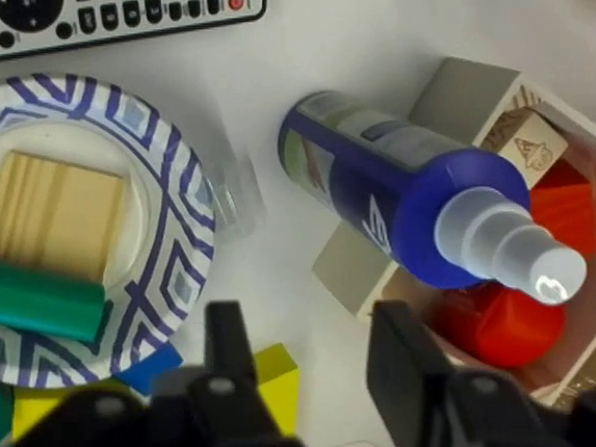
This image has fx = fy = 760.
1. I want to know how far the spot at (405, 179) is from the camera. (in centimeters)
Roughly 27.6 cm
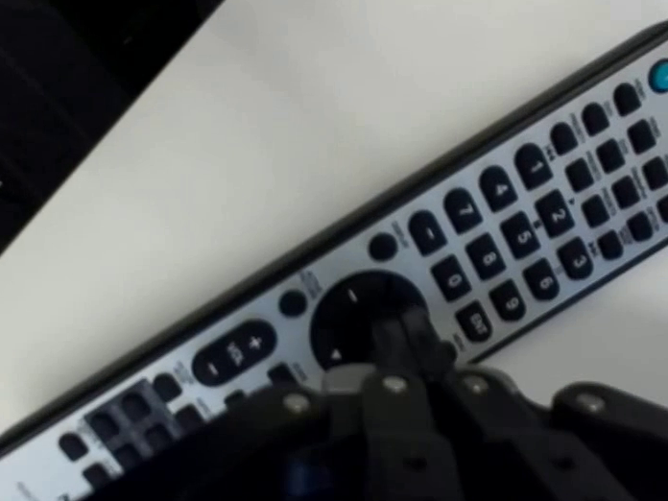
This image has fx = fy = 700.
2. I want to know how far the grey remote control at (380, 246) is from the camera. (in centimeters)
Roughly 17.6 cm
